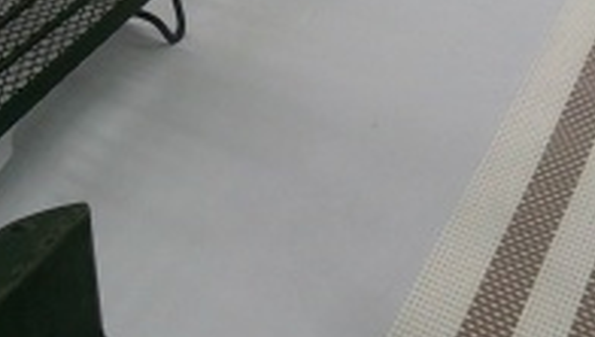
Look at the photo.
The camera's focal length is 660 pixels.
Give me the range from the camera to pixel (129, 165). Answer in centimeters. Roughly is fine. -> 20
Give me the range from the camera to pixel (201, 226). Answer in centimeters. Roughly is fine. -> 18
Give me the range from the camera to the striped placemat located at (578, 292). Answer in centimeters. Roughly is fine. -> 16
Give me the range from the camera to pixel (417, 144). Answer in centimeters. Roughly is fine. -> 19
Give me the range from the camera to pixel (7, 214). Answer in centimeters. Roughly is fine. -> 19
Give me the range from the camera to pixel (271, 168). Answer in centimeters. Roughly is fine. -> 19
